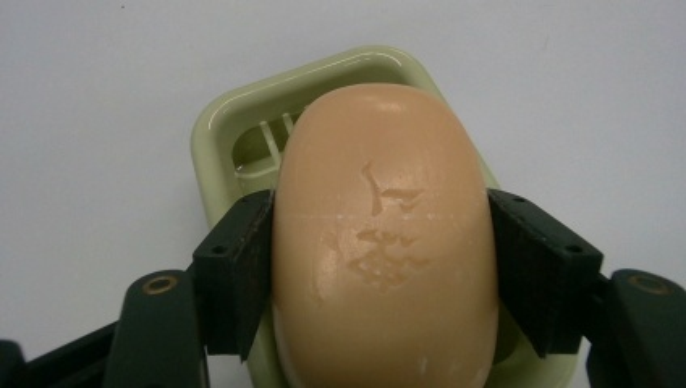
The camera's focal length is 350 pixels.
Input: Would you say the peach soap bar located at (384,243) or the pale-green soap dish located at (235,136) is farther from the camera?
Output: The pale-green soap dish is deeper.
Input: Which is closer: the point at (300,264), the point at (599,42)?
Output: The nearer one is the point at (300,264).
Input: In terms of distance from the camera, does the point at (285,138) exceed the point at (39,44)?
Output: no
